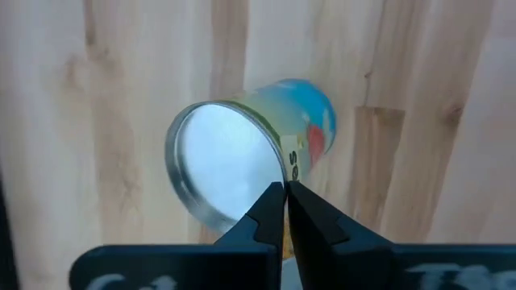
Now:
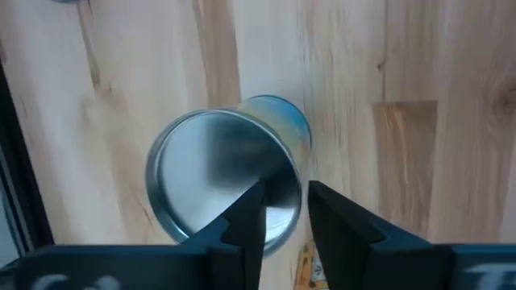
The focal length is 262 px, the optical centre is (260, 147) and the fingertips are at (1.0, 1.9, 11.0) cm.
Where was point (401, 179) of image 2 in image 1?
[368, 172]
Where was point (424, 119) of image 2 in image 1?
[393, 125]
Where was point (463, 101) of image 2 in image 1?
[423, 115]
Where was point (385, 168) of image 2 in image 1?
[358, 162]
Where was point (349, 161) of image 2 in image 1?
[330, 153]
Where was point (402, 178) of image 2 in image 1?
[369, 172]
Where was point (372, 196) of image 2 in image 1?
[344, 185]
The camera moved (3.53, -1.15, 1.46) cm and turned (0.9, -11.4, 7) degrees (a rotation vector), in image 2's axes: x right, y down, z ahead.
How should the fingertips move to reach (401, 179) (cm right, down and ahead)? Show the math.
In image 1: (368, 172)
Lens distortion: small
Without the rotation = (368, 172) rotated by (-0.9, 11.4, -7) degrees = (438, 161)
Parallax in x = 438 - 401 = 37 px
Pixels from centre = 438 - 260 = 178 px
Depth = (focal length * move right - pixels from centre * move ahead) / parallax = (262 * 3.53 - 178 * 1.46) / 37 = (924.86 - 259.88) / 37 = 664.98 / 37 = 18.0 cm
Right of the camera = (x - centre x) * depth / focal length = (401 - 260) * 18.0 / 262 = 9.7 cm
Down from the camera = (y - centre y) * depth / focal length = (179 - 147) * 18.0 / 262 = 2.2 cm
Offset = (right, down, depth) - fingertips = (9.7, 2.2, 18.0) - (1.0, 1.9, 11.0) = (8.7, 0.3, 7.0) cm
Would the fingertips close on that exact spot? no
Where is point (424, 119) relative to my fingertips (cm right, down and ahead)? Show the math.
In image 1: (393, 125)
Lens distortion: small
Without the rotation = (393, 125) rotated by (-0.9, 11.4, -7) degrees = (462, 105)
Parallax in x = 462 - 424 = 38 px
Pixels from centre = 462 - 260 = 202 px
Depth = (focal length * move right - pixels from centre * move ahead) / parallax = (262 * 3.53 - 202 * 1.46) / 38 = (924.86 - 294.92) / 38 = 629.94 / 38 = 16.6 cm
Right of the camera = (x - centre x) * depth / focal length = (424 - 260) * 16.6 / 262 = 10.4 cm
Down from the camera = (y - centre y) * depth / focal length = (119 - 147) * 16.6 / 262 = -1.8 cm
Offset = (right, down, depth) - fingertips = (10.4, -1.8, 16.6) - (1.0, 1.9, 11.0) = (9.4, -3.7, 5.6) cm
Would the fingertips close on that exact spot? no
